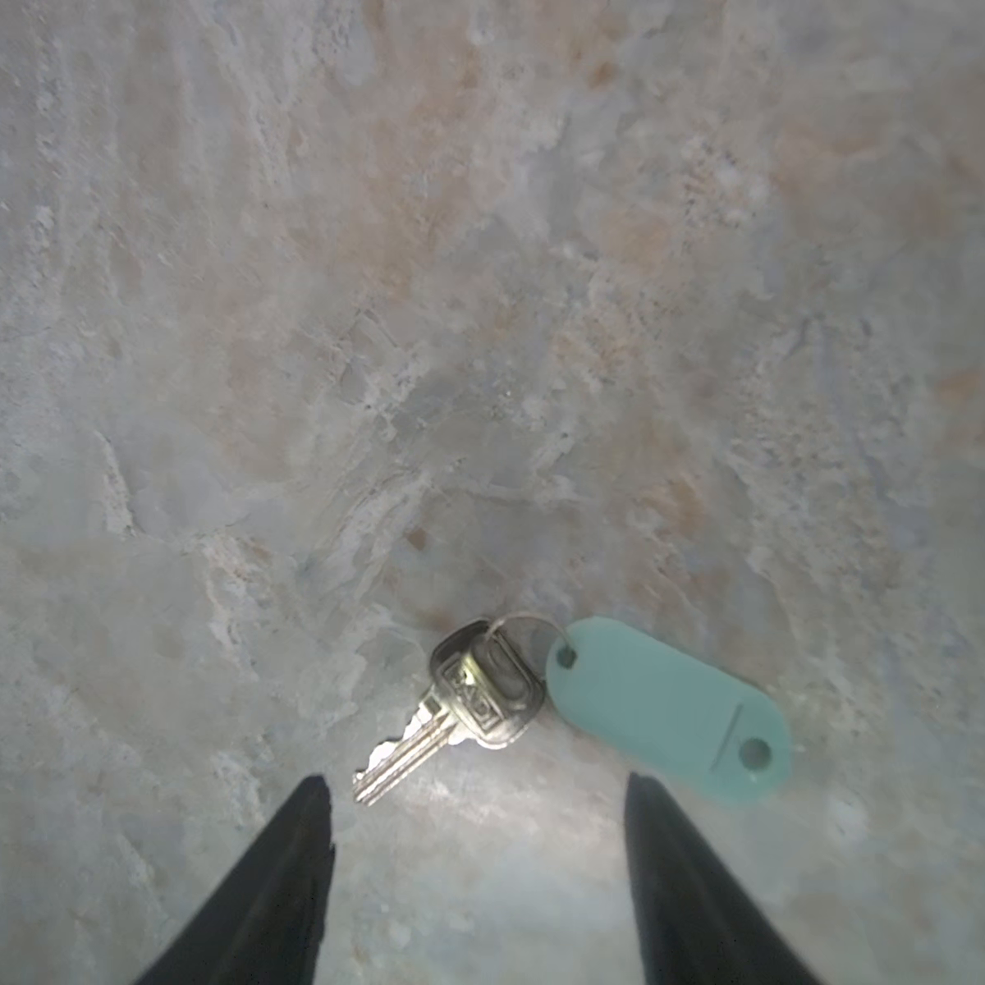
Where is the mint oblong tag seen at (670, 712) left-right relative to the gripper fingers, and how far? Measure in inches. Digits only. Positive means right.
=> 1.5
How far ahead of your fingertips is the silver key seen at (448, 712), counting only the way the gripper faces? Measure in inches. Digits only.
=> 1.2
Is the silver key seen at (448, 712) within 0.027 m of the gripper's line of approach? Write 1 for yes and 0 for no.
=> 1
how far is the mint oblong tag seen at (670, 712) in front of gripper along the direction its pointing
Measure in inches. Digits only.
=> 0.9
